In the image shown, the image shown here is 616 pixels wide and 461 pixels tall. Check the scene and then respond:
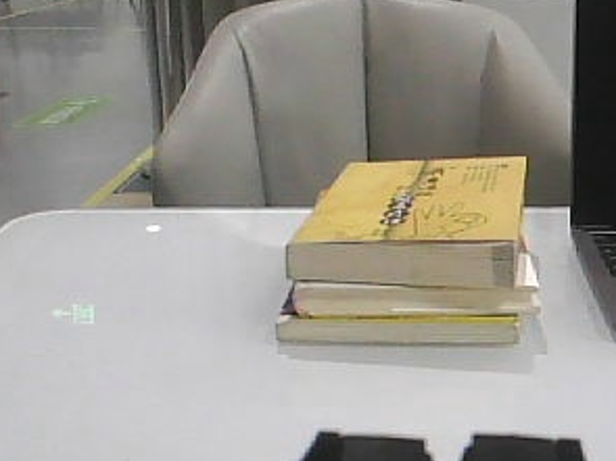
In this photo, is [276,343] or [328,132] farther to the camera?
[328,132]

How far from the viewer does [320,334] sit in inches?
25.38

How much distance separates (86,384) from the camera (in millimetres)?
610

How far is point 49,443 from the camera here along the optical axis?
548 millimetres

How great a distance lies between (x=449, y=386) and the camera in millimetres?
582

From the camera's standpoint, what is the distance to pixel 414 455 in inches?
4.37

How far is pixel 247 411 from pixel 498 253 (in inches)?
6.98

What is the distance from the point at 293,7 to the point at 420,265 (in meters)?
0.631

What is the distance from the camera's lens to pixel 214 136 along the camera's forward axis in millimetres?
1112

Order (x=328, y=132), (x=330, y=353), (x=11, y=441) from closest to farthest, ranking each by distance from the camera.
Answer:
(x=11, y=441) → (x=330, y=353) → (x=328, y=132)

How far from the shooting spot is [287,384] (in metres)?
0.596

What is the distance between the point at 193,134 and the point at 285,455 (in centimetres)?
62.8

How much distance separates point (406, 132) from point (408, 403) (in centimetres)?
67.0

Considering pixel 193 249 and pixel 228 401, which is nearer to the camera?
pixel 228 401

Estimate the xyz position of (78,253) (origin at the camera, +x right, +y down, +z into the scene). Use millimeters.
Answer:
(-175, 18, 824)

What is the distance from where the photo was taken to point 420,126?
1.194 meters

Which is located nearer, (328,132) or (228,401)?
(228,401)

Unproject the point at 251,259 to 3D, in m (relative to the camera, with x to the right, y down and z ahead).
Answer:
(-0.043, 0.023, 0.804)

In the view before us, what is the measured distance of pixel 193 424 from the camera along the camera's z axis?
1.825 ft

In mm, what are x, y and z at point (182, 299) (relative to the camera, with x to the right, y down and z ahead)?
(-86, 48, 730)

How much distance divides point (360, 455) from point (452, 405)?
1.513ft

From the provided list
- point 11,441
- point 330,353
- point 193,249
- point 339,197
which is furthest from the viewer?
point 193,249
